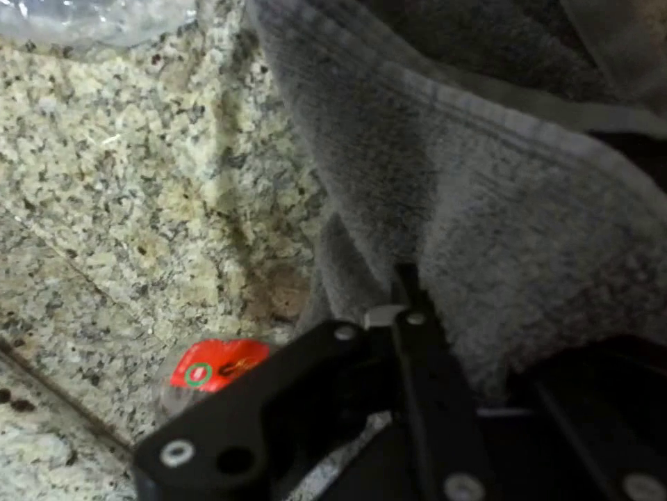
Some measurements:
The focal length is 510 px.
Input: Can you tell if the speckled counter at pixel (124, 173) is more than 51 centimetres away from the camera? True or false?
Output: false
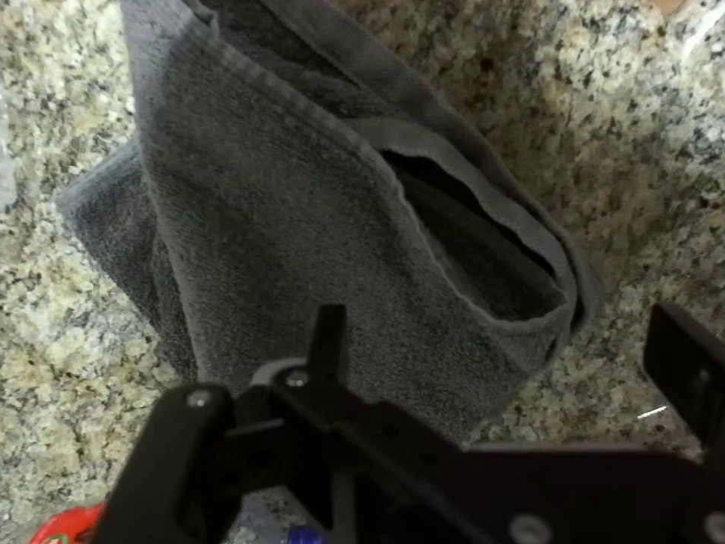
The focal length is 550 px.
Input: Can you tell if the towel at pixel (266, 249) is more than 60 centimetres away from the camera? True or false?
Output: false
